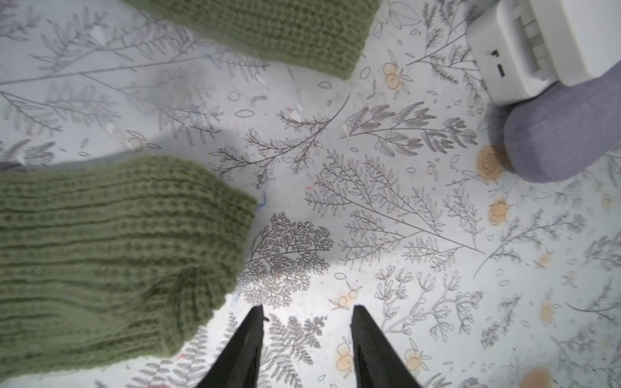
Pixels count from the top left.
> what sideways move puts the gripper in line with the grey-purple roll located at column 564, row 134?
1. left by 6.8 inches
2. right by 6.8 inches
2
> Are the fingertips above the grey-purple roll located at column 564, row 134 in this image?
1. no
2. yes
1
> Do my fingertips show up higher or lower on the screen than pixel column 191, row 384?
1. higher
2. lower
1
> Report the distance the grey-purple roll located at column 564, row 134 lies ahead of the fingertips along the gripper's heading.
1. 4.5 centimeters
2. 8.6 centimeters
2
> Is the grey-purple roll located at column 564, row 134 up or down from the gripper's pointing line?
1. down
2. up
2
